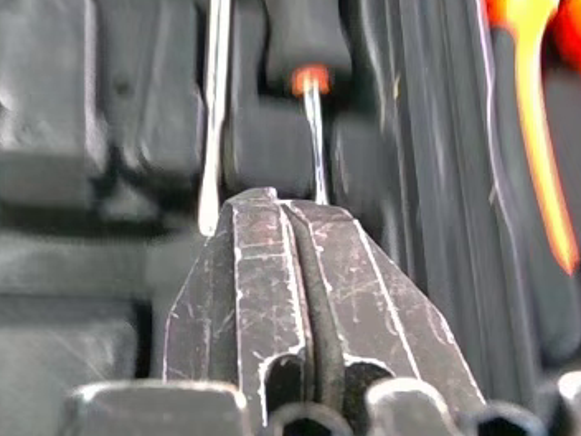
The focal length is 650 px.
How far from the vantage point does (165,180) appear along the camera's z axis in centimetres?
13.1

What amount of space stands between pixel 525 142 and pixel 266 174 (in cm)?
6.0

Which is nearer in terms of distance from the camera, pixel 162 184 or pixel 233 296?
pixel 233 296

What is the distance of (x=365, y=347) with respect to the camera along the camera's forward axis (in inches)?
2.63

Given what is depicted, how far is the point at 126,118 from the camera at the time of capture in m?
0.133

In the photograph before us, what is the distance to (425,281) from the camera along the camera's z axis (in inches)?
5.12

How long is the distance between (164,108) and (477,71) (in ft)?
0.237

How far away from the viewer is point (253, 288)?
2.86 inches

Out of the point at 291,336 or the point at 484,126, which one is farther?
the point at 484,126

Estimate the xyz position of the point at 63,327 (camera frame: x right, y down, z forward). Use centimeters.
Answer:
(-4.1, 2.0, 11.4)

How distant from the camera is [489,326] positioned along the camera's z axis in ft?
0.424

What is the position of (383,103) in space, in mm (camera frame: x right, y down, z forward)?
(21, -26, 148)

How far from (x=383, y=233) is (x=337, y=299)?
0.221ft

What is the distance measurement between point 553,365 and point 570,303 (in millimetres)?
14

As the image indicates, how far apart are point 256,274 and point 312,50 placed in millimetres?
86

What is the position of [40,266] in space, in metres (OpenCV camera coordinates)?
(-0.050, 0.010, 0.126)

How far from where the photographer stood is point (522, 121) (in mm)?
151

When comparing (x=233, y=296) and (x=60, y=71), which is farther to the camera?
(x=60, y=71)

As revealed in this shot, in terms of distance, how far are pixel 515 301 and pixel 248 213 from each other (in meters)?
0.067

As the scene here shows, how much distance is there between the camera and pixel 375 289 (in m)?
0.075

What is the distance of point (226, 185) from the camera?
0.444ft
